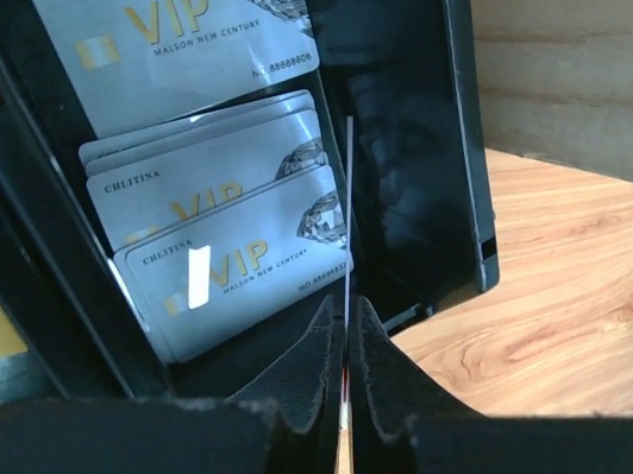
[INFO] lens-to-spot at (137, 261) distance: 18.5cm
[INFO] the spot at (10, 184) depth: 9.8cm
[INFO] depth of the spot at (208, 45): 17.6cm
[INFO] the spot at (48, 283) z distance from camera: 10.9cm
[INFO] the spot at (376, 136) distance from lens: 19.0cm
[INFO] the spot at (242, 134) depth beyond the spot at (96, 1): 3.1cm
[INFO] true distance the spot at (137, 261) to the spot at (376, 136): 9.7cm
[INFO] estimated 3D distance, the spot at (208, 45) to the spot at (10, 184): 9.7cm
